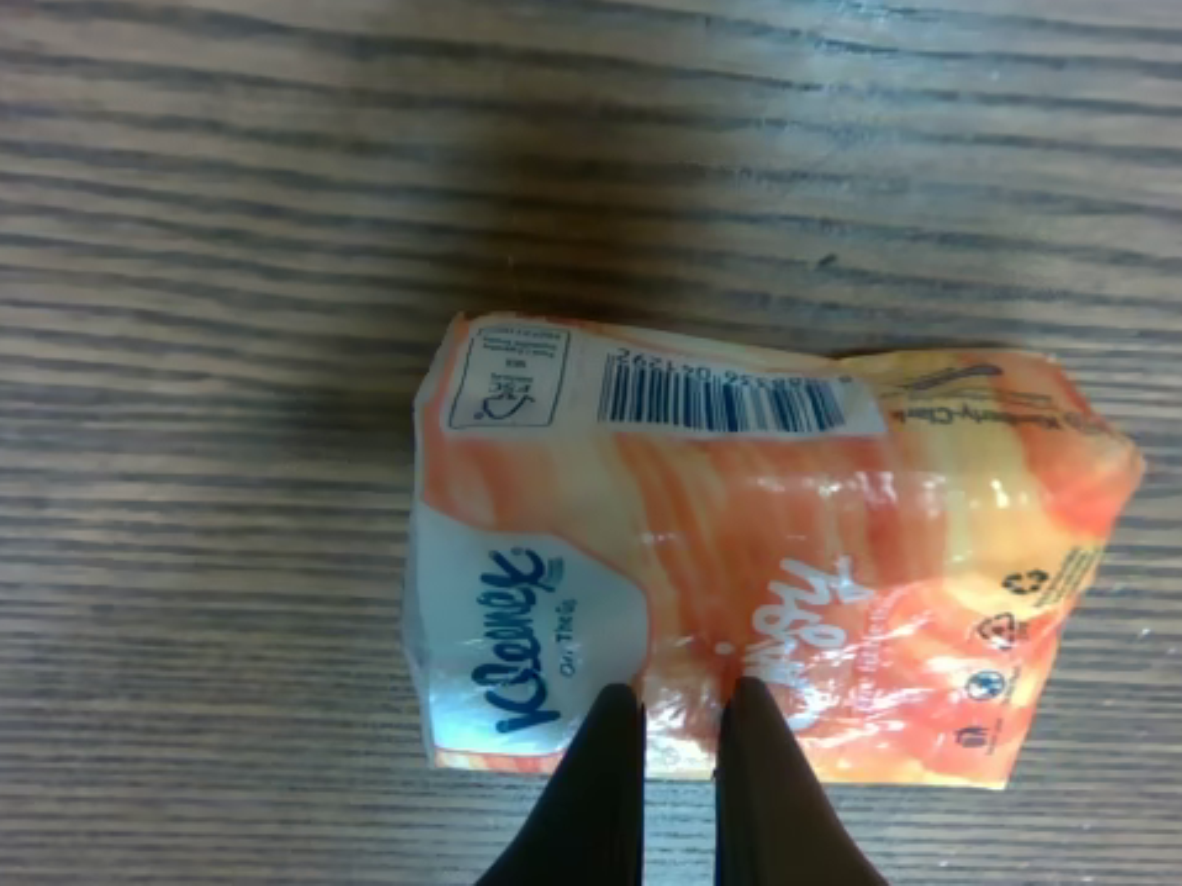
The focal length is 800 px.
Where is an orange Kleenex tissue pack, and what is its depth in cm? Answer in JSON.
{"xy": [768, 566], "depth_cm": 8.2}
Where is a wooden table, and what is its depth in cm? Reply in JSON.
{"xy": [124, 245], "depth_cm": 10.0}
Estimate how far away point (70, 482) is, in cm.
11.0
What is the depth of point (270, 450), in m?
0.11
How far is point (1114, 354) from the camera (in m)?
0.11
